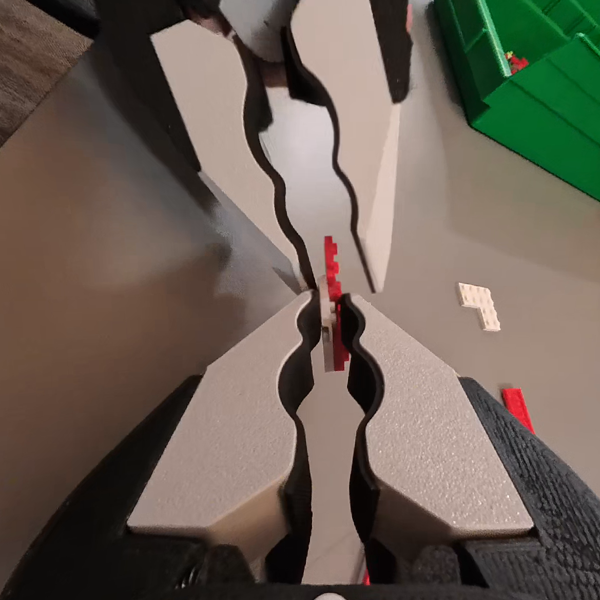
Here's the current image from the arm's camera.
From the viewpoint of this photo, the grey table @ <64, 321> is 15.2 centimetres away.
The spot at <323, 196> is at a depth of 24.7 centimetres.
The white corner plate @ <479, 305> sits 27.4 centimetres from the camera.
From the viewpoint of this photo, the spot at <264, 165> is 14.9 centimetres away.
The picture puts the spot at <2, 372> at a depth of 13.7 centimetres.
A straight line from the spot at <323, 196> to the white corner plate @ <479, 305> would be 12.9 centimetres long.
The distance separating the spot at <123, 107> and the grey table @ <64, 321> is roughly 10.8 centimetres.
